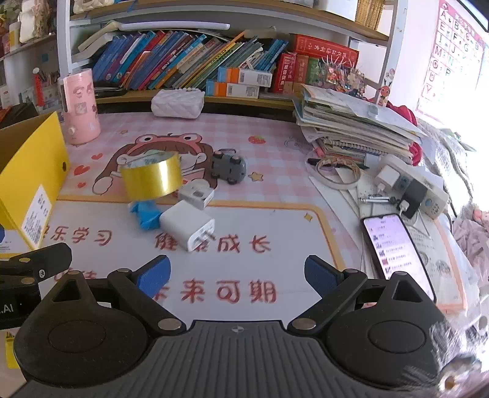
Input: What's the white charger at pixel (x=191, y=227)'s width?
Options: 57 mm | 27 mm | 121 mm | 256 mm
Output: 57 mm
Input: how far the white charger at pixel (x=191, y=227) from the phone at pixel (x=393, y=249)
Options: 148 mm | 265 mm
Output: 265 mm
